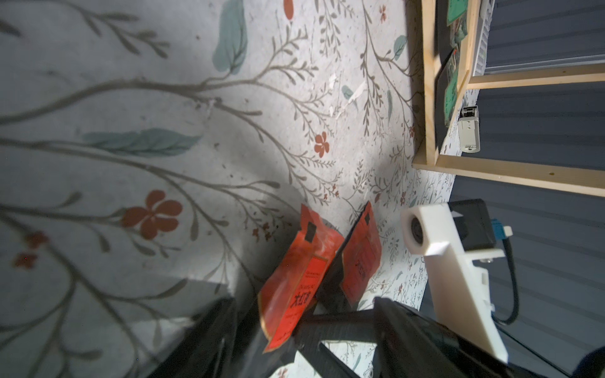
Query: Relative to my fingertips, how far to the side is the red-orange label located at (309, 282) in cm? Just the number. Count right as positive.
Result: 0.4
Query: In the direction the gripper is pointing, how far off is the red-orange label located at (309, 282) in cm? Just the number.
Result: 2.2
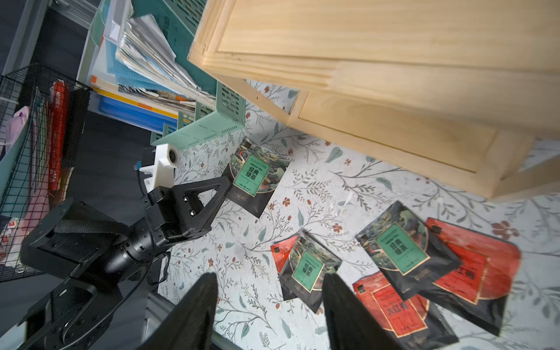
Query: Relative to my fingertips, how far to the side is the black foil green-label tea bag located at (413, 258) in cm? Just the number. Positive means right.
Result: 17.8
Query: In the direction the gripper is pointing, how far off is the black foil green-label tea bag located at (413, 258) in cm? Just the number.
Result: 11.5
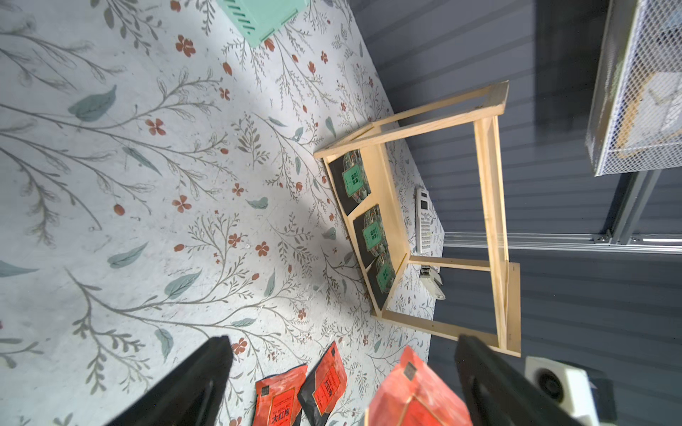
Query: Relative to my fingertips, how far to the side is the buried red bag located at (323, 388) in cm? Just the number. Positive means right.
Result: -2.4
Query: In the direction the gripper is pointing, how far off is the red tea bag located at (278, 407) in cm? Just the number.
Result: 9.1
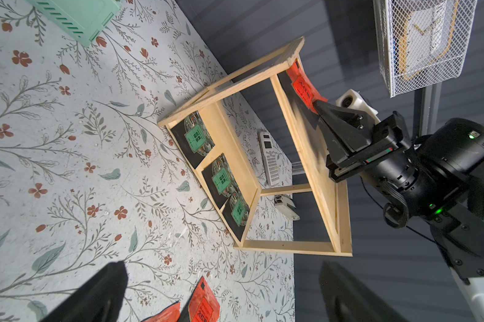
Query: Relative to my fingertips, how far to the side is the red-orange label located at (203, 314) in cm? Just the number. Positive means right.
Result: -2.9
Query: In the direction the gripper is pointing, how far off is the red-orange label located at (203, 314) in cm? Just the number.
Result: 13.7
